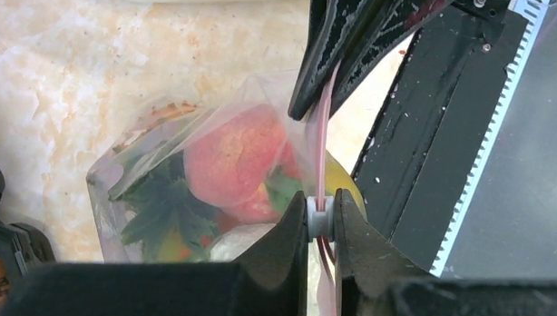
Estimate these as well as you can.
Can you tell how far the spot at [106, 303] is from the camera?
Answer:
Approximately 3.3 centimetres
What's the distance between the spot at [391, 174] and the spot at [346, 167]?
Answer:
Approximately 4.9 centimetres
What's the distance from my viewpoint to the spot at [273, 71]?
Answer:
Approximately 41.3 centimetres
